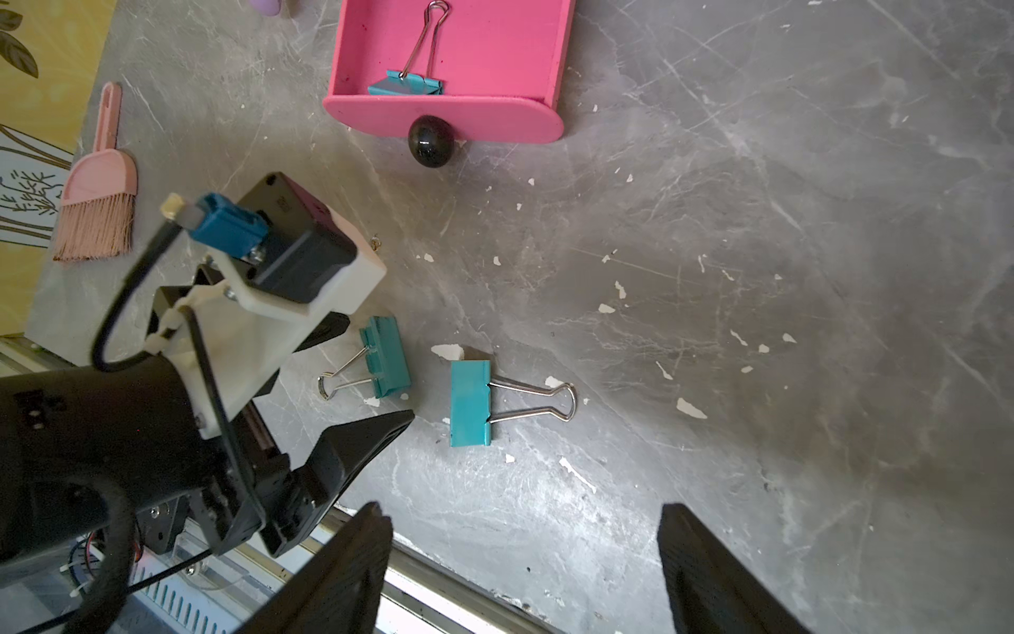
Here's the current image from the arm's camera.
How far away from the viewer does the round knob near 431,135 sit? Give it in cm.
23 cm
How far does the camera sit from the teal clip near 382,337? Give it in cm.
26 cm
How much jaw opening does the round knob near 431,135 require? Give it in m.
0.03 m
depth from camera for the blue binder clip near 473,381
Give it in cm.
23 cm
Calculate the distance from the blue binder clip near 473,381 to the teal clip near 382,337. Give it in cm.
8 cm
